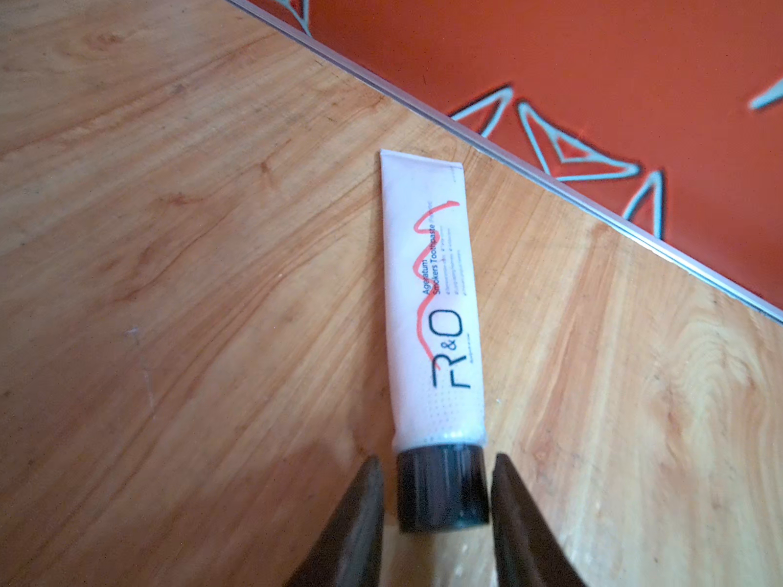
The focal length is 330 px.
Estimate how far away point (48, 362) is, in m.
0.104
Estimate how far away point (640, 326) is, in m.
0.176
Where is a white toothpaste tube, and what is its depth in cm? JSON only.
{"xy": [435, 355], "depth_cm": 11.3}
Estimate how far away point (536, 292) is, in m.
0.170
